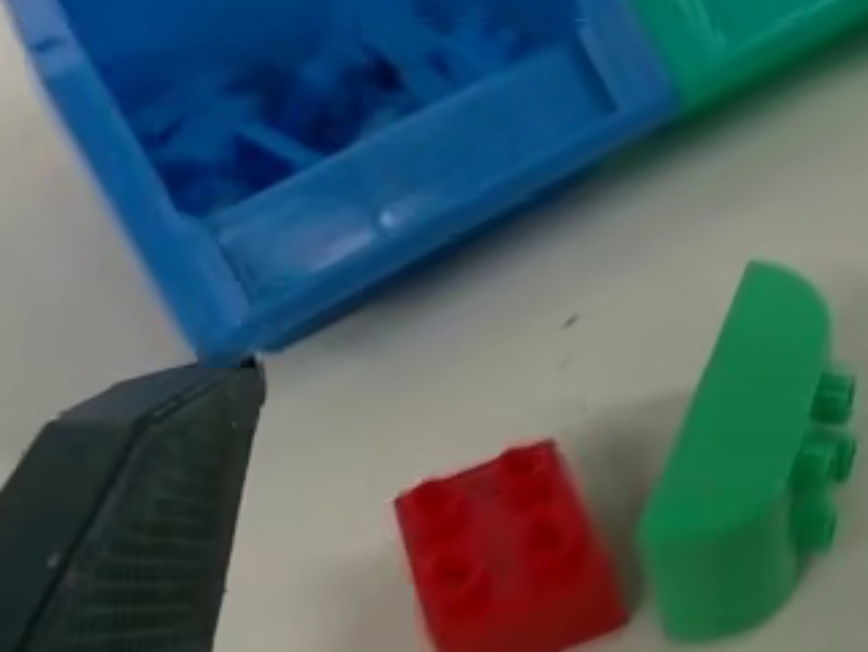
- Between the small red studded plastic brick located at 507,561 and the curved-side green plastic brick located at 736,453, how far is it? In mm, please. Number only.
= 43
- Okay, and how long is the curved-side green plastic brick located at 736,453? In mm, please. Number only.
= 65
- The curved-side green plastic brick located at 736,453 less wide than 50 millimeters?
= yes
